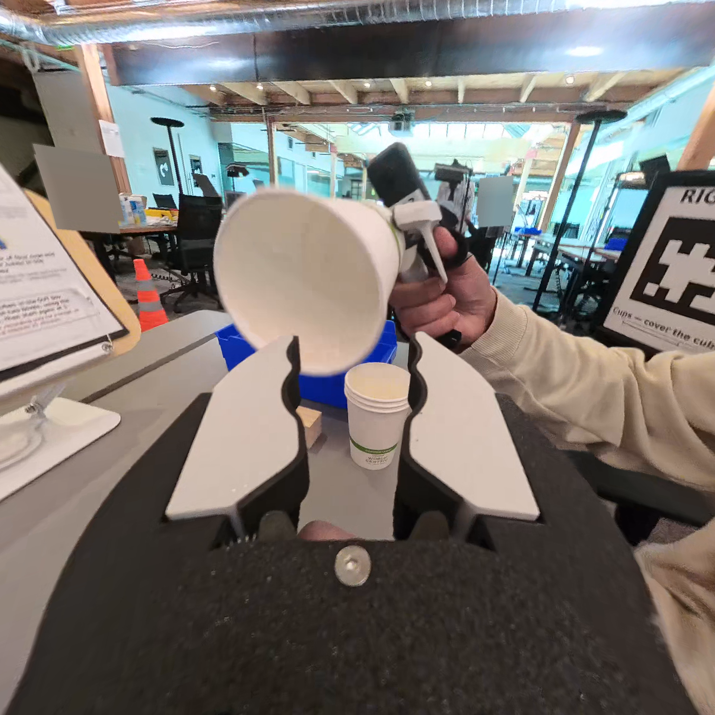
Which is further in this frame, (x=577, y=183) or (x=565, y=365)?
(x=577, y=183)

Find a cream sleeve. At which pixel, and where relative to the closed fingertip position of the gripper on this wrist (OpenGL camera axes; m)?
[580, 387], offset (0.259, -0.044, -0.204)

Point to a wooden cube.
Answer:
(311, 423)

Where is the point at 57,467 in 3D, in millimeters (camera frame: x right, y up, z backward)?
(-378, -139, -378)

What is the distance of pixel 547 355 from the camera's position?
0.335 metres

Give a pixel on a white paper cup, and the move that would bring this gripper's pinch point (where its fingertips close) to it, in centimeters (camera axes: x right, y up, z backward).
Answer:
[377, 414], offset (2.4, -7.5, -20.5)

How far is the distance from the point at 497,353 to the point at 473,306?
0.215 ft

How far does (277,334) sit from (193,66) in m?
5.822

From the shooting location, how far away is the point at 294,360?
0.369ft

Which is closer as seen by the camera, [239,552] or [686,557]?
[239,552]

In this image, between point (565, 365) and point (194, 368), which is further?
point (194, 368)

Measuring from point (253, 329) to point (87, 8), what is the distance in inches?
239.90

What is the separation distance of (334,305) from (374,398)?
20.9cm

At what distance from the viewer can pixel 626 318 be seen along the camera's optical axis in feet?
1.975

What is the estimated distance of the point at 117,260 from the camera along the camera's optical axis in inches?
178.69

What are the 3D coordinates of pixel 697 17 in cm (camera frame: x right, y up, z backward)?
(301.0, 301.0, -265.5)

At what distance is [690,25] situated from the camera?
8.825 feet

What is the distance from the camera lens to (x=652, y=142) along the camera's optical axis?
4.344 m

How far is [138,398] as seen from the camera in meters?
0.516

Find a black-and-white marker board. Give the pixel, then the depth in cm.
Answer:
(677, 270), 51.8 cm

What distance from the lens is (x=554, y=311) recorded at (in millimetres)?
3576

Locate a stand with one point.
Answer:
(58, 270)

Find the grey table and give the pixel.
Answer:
[340,499]
